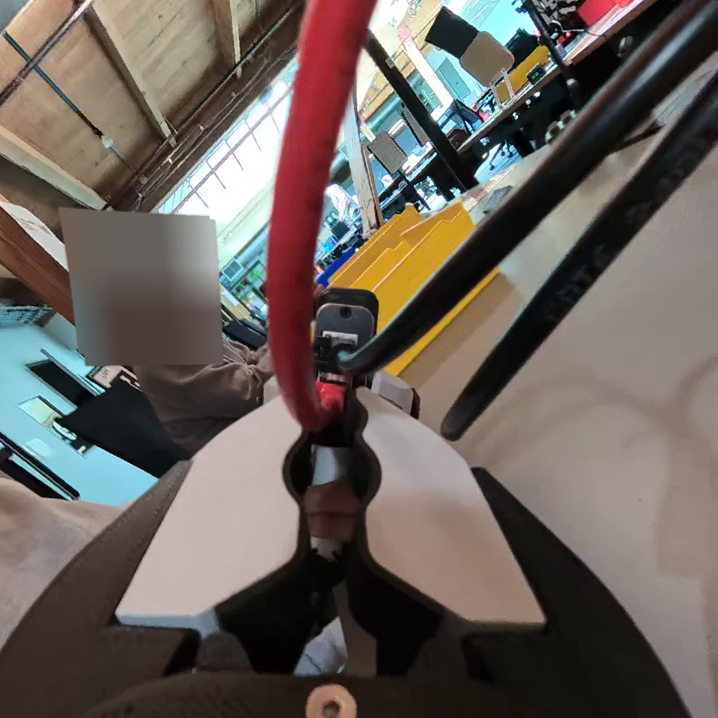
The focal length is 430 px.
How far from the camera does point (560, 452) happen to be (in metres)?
0.260

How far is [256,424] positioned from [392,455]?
35 millimetres

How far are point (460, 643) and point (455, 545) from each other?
17mm

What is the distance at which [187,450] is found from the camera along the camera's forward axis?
1.228m

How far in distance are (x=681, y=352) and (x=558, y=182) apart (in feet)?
0.825

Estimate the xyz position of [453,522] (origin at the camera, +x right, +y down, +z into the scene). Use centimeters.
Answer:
(1.8, 3.1, 7.9)

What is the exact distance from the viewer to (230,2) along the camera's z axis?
470.0 centimetres

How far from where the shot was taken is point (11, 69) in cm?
345.0

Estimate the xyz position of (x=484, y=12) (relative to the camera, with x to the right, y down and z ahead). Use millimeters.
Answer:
(1353, -3723, 5431)

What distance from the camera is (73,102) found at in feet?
14.088

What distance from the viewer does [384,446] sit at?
0.100 meters

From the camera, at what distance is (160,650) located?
54mm

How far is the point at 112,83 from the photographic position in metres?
4.595

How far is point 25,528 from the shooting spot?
0.294 m

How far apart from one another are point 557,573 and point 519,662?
0.018 meters

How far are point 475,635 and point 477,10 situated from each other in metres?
6.845

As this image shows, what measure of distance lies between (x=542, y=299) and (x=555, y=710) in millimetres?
68

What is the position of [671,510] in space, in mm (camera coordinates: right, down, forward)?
(134, 68, 188)
